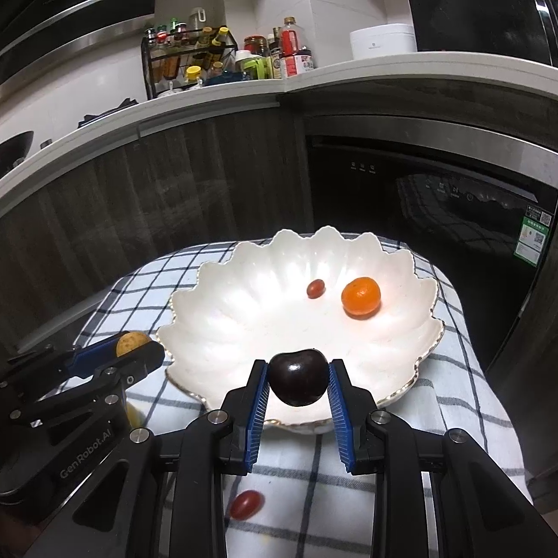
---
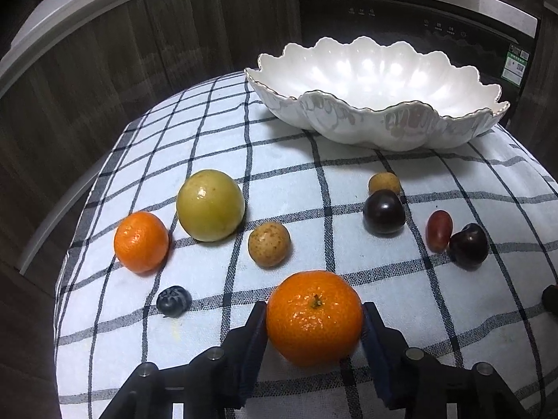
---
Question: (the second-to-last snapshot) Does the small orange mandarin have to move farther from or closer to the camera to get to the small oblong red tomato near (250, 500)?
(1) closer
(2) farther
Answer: 1

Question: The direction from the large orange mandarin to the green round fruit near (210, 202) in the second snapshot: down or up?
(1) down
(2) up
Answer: 2

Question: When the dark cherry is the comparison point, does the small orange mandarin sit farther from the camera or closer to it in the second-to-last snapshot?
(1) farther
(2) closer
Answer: 1

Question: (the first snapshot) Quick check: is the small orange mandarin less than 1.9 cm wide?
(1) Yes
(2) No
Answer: 2

